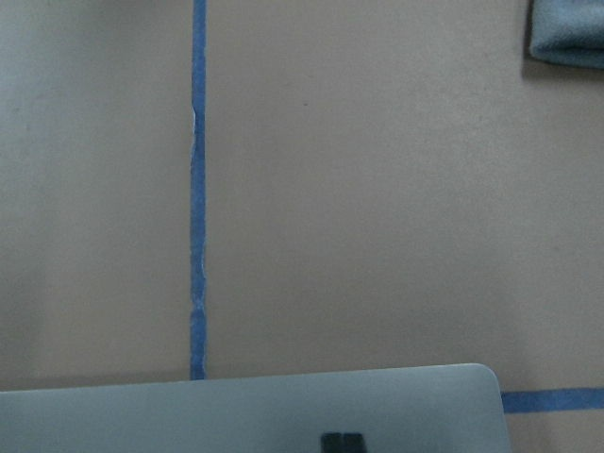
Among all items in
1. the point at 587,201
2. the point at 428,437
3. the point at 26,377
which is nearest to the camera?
the point at 428,437

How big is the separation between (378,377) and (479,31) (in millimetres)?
226

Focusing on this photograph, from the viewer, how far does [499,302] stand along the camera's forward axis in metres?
0.234

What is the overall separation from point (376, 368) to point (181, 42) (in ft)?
0.866

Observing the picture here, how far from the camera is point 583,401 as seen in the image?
0.214 metres

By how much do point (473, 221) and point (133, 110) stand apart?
241 mm

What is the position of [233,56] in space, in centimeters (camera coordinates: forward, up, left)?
(31.2, 12.1, 5.0)

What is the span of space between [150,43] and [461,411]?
0.319 metres

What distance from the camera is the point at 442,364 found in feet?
0.753

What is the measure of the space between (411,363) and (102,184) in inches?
9.06

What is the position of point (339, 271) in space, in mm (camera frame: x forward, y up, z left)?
(254, -27, -21)

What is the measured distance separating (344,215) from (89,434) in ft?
0.624

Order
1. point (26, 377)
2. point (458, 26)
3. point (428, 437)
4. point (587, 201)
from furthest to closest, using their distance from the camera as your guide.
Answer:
1. point (458, 26)
2. point (26, 377)
3. point (587, 201)
4. point (428, 437)

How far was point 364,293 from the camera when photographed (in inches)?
9.75

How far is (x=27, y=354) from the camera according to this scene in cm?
27.1

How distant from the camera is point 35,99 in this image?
331 millimetres

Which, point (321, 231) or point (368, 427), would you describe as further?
point (321, 231)

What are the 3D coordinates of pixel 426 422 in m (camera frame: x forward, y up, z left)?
(0.215, -0.097, -0.061)

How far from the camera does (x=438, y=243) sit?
0.249m

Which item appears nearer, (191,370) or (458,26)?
(191,370)

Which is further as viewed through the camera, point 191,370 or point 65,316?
point 65,316

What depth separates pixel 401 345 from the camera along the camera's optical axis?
0.236m

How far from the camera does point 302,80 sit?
296 mm
